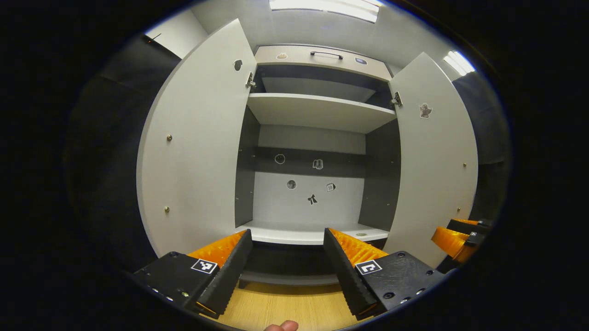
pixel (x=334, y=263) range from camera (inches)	4
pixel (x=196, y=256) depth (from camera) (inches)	3
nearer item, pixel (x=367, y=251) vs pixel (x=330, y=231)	pixel (x=367, y=251)
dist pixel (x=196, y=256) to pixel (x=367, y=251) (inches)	5
